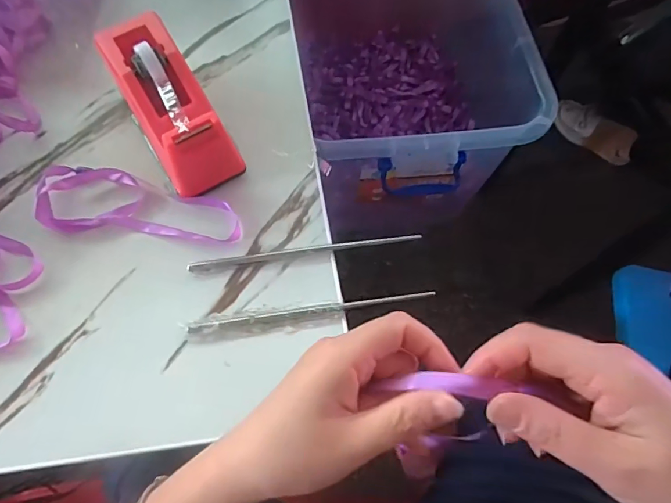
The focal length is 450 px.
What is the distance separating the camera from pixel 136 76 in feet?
1.116

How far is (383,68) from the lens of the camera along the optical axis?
2.446ft

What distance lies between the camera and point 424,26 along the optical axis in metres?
0.861

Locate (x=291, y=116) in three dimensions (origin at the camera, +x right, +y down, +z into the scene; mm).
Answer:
(-41, -125, 410)

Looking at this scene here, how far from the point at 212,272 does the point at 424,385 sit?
0.193 metres

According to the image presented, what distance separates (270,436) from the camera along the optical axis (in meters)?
0.213

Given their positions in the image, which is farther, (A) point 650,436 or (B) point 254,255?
(B) point 254,255

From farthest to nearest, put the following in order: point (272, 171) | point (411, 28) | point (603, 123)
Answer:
point (603, 123) → point (411, 28) → point (272, 171)

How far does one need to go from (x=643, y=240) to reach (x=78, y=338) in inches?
29.57

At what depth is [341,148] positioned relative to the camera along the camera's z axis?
55.1cm

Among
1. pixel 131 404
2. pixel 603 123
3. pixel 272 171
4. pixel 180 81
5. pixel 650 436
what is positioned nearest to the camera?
pixel 650 436

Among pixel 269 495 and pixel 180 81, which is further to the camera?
pixel 180 81

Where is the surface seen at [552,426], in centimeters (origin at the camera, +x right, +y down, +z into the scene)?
(9.1, 7.4, 19.6)

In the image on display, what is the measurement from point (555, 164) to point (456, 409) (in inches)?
47.62

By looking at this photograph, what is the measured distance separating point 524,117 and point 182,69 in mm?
448

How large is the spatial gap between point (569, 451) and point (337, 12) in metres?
0.826

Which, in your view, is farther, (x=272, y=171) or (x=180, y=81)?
(x=272, y=171)

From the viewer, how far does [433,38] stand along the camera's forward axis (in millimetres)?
870

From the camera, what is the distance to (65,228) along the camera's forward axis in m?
0.355

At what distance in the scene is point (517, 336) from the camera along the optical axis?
21.2 centimetres

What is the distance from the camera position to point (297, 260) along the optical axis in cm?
34.8

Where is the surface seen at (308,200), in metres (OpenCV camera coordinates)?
(-0.023, -0.043, 0.373)

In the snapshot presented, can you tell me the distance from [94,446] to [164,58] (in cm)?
29.4
